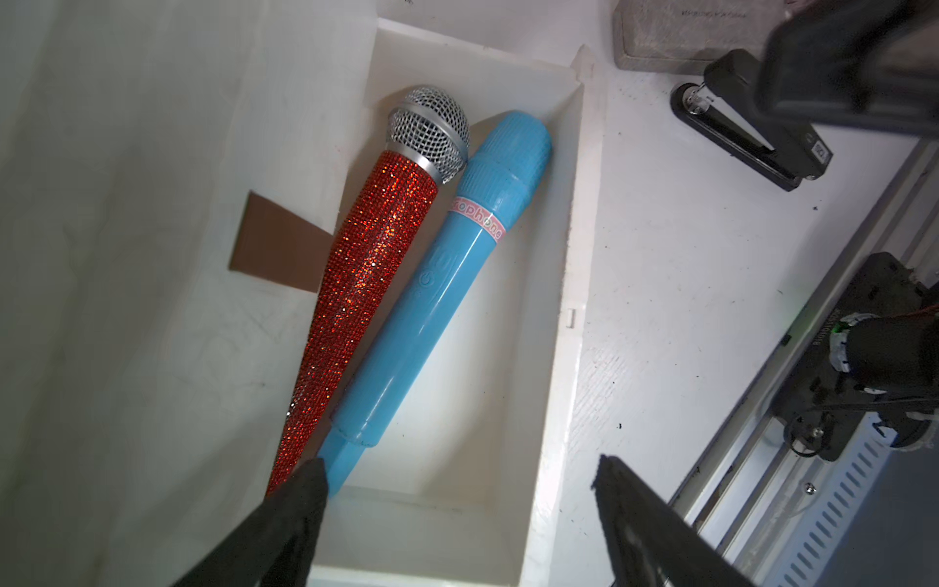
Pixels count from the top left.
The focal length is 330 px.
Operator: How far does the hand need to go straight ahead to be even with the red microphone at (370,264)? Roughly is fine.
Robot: Approx. 11 centimeters.
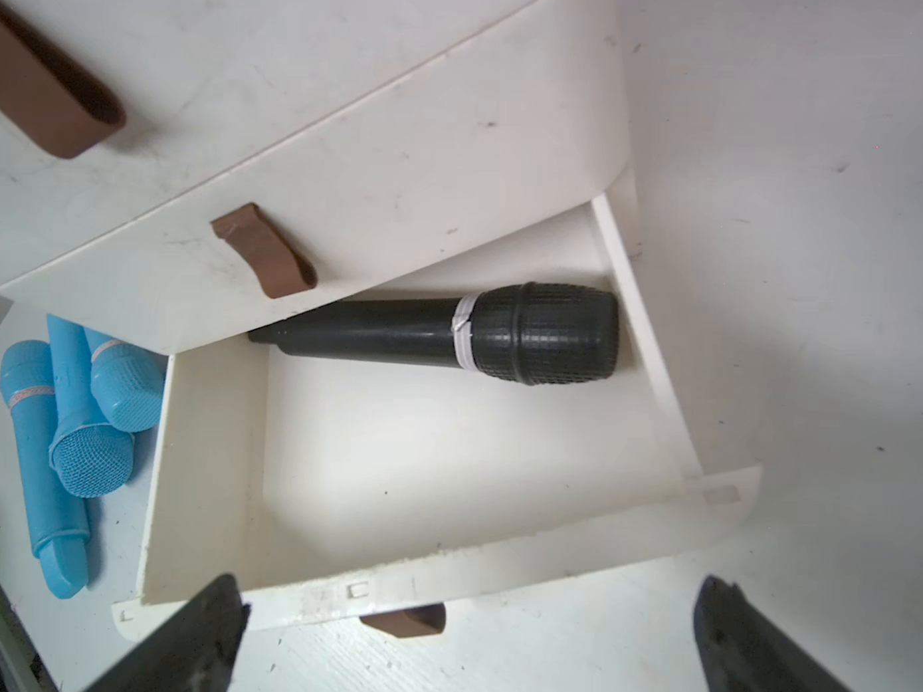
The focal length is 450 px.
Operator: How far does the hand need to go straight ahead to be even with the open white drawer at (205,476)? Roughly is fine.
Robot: Approx. 13 centimeters.
